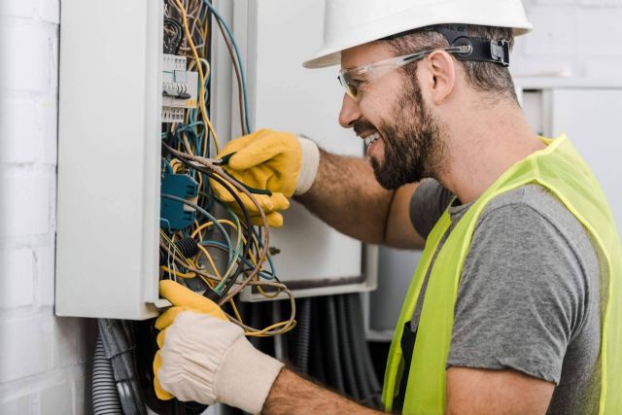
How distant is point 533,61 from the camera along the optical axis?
8.01 feet

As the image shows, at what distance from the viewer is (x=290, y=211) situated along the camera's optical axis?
1.75 m

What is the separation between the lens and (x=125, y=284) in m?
1.22

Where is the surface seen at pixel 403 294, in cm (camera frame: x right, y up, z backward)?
(26, -24, -226)

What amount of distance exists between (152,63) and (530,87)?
1155mm

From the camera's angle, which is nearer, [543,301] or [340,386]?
[543,301]

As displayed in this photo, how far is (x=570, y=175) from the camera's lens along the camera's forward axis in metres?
1.24

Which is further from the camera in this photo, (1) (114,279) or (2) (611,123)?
(2) (611,123)

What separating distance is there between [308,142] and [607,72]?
1185mm

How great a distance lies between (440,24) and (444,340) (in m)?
0.51

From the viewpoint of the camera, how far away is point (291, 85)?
5.46ft

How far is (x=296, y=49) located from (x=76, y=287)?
27.2 inches

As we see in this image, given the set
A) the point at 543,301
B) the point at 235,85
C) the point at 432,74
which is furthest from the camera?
the point at 235,85

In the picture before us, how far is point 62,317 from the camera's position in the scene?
1.28m

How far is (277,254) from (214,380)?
1.62 ft

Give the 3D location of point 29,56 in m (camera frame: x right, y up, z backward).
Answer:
(-0.41, 0.22, -1.18)

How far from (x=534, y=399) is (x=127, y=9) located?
0.80m

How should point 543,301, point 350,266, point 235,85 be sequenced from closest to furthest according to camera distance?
point 543,301, point 235,85, point 350,266

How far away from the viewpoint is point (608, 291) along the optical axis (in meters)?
1.20

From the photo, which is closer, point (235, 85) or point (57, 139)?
point (57, 139)

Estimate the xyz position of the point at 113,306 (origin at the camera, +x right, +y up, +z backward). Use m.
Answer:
(-0.30, -0.15, -1.23)

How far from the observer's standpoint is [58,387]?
50.0 inches

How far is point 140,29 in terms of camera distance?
3.95 ft
